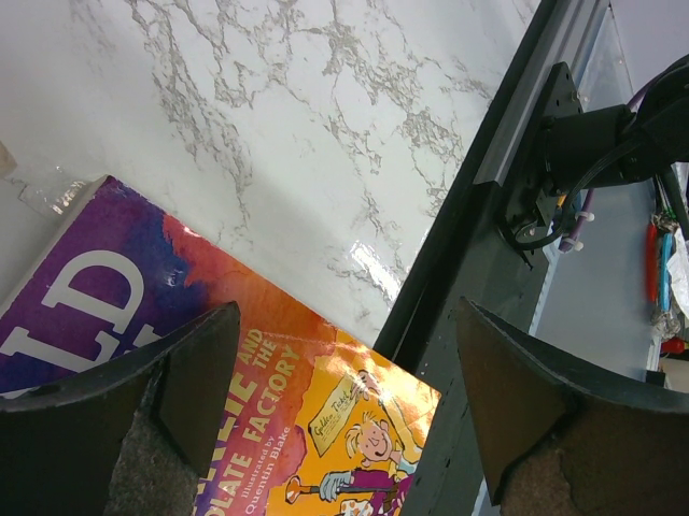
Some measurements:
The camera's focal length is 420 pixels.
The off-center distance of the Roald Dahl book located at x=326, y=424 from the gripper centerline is 0.9 cm left.
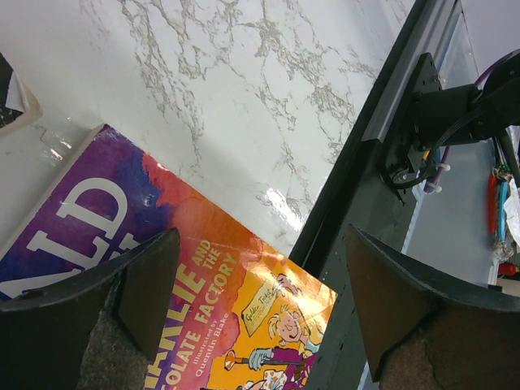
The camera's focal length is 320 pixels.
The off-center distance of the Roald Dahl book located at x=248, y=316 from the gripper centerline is 0.8 cm left.
